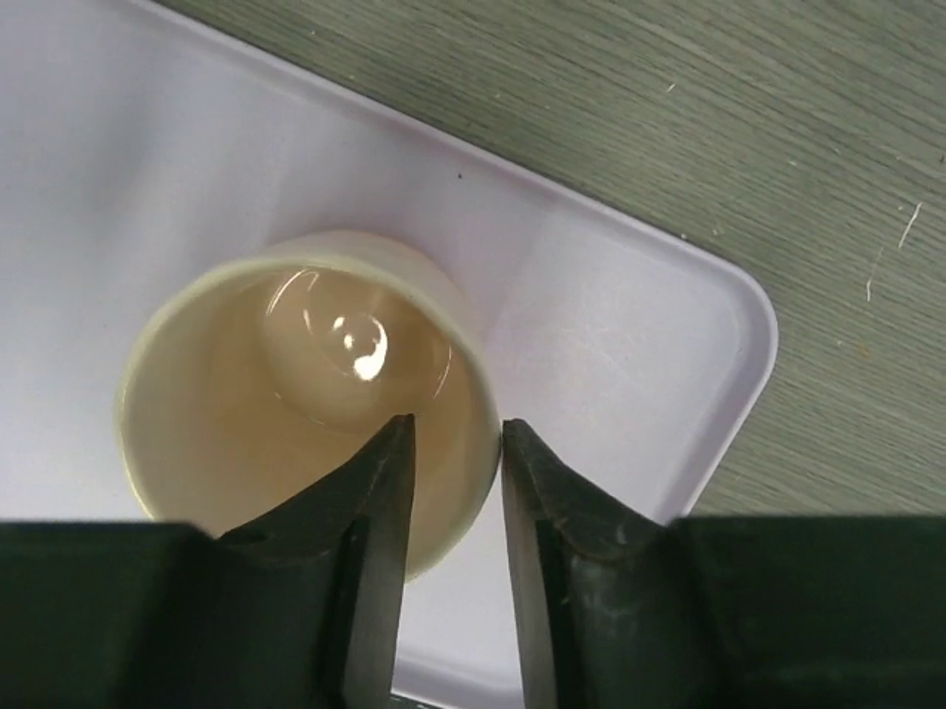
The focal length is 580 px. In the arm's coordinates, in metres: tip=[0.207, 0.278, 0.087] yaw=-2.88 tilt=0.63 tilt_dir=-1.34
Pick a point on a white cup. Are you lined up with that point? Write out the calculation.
White cup: at (274, 365)
Going straight down, the gripper lands at: (454, 371)
Offset right in the image ≈ -0.065 m
Offset up in the image ≈ 0.002 m
Image right, in the arm's axes = (cos(yaw), sin(yaw)) = (cos(-2.88), sin(-2.88)) = (-0.966, -0.259)
Image up, in the arm's axes = (-sin(yaw), cos(yaw)) = (0.259, -0.966)
Move = offset right * image right + offset up * image up = -0.065 * (-0.966, -0.259) + 0.002 * (0.259, -0.966) = (0.063, 0.015) m
Goal = tip + move = (0.207, 0.278) + (0.063, 0.015) = (0.270, 0.293) m
Length of the move = sqrt(0.063^2 + 0.015^2) = 0.065 m
Lined up (within 0.02 m)? 0.065 >= 0.02, so no
